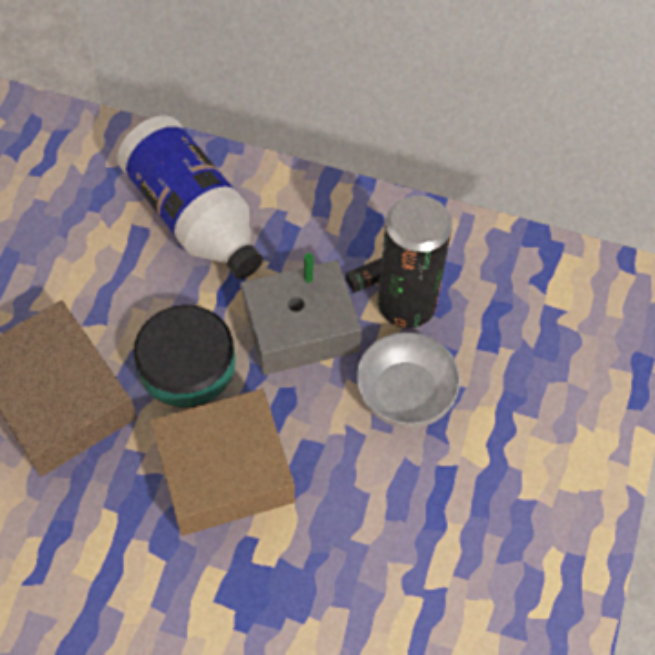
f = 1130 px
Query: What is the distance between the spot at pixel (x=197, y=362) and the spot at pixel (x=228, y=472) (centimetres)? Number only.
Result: 10.4
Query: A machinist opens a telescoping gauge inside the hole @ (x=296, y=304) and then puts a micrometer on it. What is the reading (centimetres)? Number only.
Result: 1.5
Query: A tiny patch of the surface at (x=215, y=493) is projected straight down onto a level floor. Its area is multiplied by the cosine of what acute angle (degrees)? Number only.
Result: 0
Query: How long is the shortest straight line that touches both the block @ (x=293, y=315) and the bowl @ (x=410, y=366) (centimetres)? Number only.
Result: 1.2
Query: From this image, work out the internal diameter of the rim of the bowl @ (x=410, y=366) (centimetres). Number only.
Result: 8.3
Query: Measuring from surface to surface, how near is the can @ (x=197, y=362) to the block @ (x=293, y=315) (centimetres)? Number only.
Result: 1.9
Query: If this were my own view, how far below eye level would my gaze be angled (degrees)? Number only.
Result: 61
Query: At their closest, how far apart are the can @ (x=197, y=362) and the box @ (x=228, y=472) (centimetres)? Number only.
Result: 1.8
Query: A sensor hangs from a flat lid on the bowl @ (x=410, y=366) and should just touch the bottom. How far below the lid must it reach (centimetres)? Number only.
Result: 2.3
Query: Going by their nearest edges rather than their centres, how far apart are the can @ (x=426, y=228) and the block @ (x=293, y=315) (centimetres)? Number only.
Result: 2.8
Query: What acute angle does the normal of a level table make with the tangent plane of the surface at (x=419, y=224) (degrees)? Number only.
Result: 90
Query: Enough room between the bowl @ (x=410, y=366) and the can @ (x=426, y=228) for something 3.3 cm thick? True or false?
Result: False.
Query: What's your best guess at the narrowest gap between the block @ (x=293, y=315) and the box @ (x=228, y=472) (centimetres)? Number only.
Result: 3.2
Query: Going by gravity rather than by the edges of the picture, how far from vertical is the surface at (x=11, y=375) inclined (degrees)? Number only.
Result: 90
